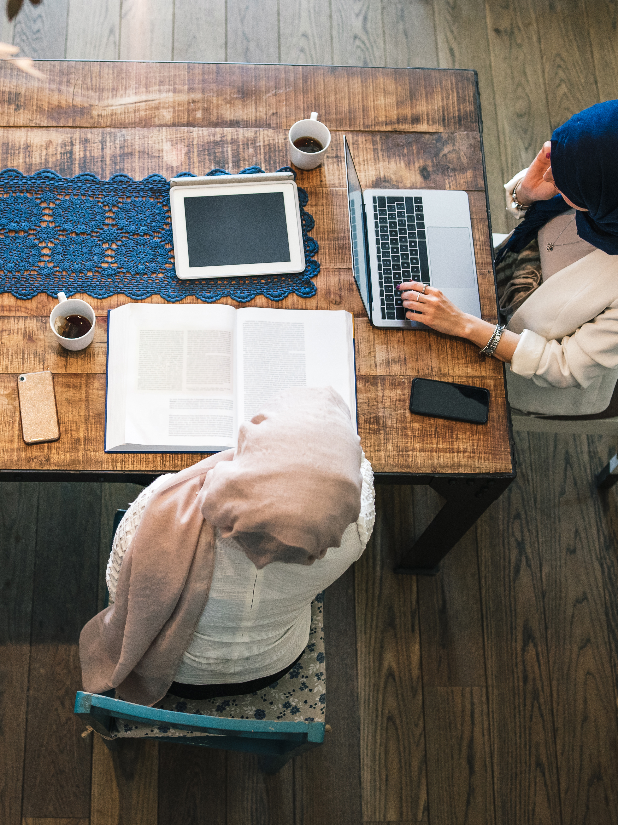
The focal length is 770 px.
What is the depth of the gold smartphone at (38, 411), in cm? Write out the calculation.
Opposite edges: (33, 373), (42, 442)
Actual span parallel to the image plane ≈ 13.1 cm
Span in the image = √((42 − 33)² + (442 − 373)²) = 70 px
Distance from the camera = focal length × actual span / span in the image = 770 × 13.1 / 70 = 144.1 cm
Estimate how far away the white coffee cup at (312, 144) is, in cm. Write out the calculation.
Opposite edges: (311, 113), (311, 169)
Actual span parallel to the image plane ≈ 11.7 cm
Span in the image = 169 − 113 = 56 px
Distance from the camera = focal length × actual span / span in the image = 770 × 11.7 / 56 = 160.9 cm
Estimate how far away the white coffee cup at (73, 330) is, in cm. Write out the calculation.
Opposite edges: (63, 292), (63, 347)
Actual span parallel to the image plane ≈ 10.5 cm
Span in the image = 347 − 292 = 55 px
Distance from the camera = focal length × actual span / span in the image = 770 × 10.5 / 55 = 147.0 cm
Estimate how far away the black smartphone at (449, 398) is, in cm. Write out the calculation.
Opposite edges: (410, 394), (488, 407)
Actual span parallel to the image plane ≈ 14.9 cm
Span in the image = √((488 − 410)² + (407 − 394)²) = 79 px
Distance from the camera = focal length × actual span / span in the image = 770 × 14.9 / 79 = 145.2 cm
